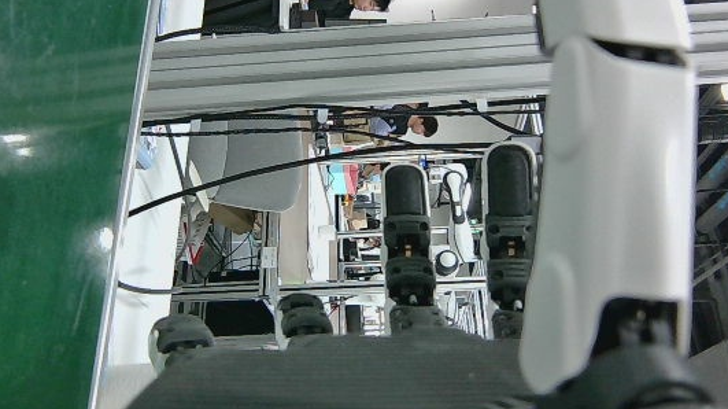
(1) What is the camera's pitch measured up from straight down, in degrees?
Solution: Approximately 89°.
